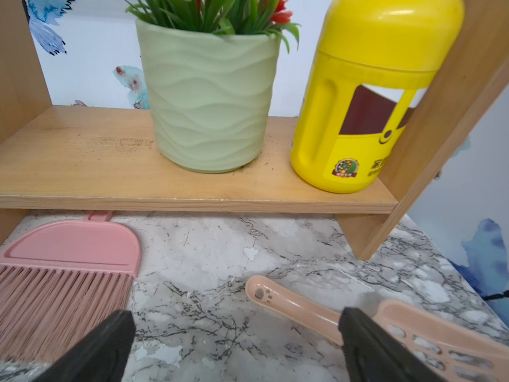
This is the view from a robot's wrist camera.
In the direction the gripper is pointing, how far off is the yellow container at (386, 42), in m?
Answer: 0.079 metres
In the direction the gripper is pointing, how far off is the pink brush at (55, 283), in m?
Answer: 0.068 metres
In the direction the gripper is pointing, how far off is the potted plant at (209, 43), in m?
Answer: 0.088 metres
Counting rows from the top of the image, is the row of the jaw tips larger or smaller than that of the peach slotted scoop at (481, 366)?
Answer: smaller
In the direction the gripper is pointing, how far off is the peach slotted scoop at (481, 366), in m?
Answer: 0.032 metres
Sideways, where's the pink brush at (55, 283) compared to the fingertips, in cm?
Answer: left by 14.3 centimetres
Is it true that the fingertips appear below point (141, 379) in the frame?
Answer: no
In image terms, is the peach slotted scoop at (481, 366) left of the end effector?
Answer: no
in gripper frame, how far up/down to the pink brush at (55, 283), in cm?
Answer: down by 5.1 centimetres
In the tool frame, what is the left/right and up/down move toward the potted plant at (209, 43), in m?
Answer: left by 0.013 metres, up by 0.105 metres
